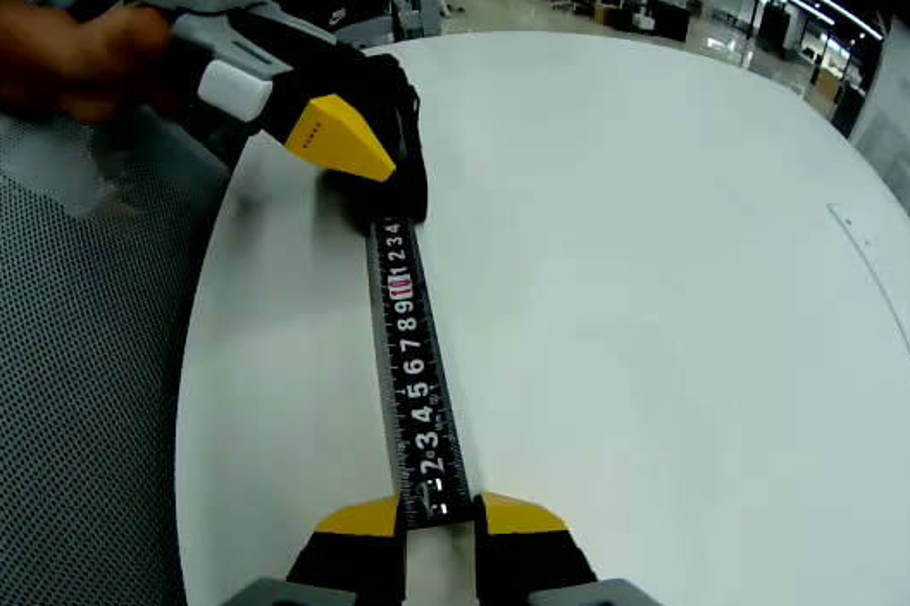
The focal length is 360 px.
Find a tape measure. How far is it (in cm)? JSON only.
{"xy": [435, 494], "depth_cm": 11.0}
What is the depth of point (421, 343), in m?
0.14
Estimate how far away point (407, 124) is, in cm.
16.0
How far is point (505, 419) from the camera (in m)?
0.14
